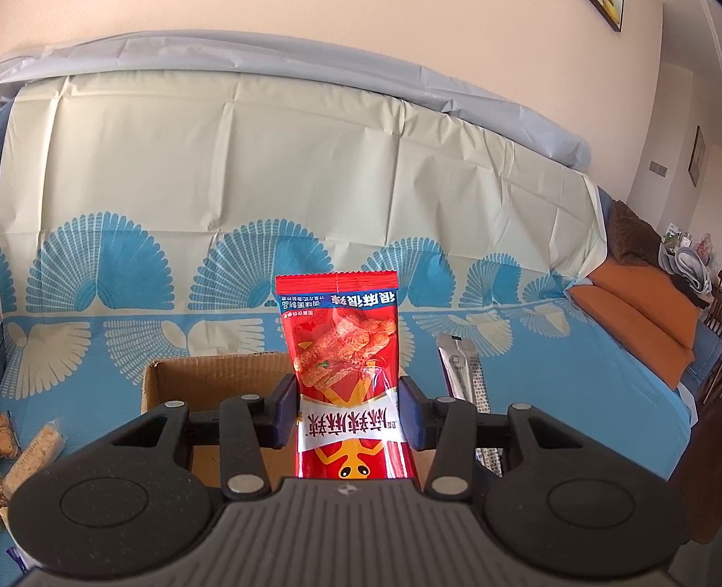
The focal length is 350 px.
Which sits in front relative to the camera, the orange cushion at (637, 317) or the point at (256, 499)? The point at (256, 499)
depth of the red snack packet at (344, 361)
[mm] About 155 mm
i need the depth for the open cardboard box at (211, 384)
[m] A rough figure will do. About 0.35 m
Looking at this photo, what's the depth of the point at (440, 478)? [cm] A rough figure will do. About 6 cm
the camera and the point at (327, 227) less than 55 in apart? Yes
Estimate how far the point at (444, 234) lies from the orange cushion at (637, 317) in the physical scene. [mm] About 811 mm
